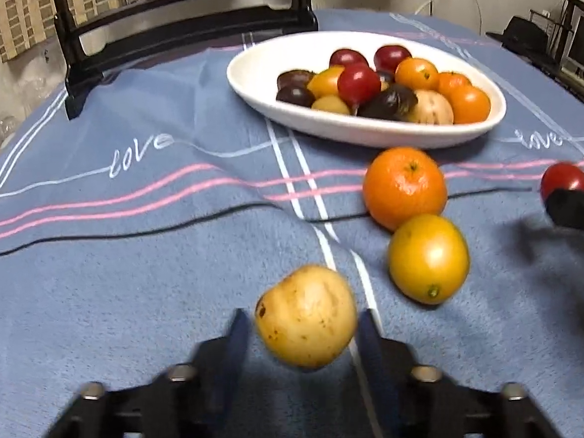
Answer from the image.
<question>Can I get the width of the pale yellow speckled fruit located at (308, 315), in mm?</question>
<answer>37 mm</answer>
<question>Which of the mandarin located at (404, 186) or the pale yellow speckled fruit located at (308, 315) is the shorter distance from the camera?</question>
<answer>The pale yellow speckled fruit</answer>
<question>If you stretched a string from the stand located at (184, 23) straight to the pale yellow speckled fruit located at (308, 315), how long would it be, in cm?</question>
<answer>42 cm</answer>
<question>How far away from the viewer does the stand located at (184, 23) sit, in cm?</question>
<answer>32 cm</answer>
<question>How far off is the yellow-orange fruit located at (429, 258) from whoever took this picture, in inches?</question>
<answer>4 in</answer>
